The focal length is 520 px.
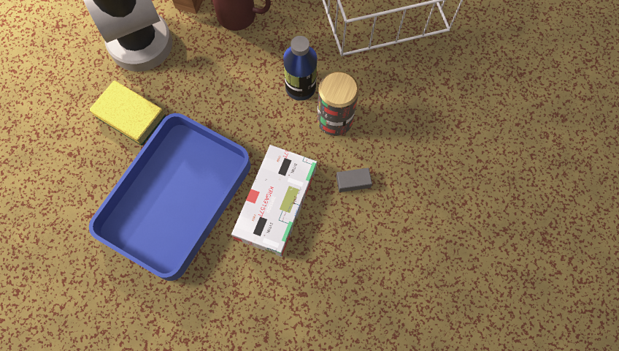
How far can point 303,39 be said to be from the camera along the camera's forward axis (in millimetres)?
849

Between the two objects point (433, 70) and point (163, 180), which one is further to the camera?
point (433, 70)

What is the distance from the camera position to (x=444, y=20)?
1027 mm

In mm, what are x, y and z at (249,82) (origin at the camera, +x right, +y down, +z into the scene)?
(-114, -175, 984)

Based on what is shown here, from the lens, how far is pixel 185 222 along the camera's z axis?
89.0 centimetres

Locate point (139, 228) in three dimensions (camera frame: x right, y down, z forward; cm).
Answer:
(-28.9, 9.0, 88.6)

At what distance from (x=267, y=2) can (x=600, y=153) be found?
66.7cm

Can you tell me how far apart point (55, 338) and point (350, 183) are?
21.27 inches

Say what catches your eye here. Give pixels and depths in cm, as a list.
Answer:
- sponge (128,112): 92.9 cm
- bottle (300,69): 87.3 cm
- can (336,102): 83.6 cm
- block (354,180): 89.7 cm

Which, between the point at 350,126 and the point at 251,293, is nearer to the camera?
the point at 251,293

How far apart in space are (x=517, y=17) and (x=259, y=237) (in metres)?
0.68

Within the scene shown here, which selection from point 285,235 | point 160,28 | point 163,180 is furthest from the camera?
point 160,28

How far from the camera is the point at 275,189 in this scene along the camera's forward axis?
0.88 metres

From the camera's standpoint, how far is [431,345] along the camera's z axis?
83.1 cm

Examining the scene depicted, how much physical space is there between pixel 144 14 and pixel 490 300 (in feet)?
2.45

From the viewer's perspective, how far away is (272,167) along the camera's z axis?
0.89 m

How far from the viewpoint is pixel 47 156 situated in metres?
0.93

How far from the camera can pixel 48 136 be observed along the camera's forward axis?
944 millimetres
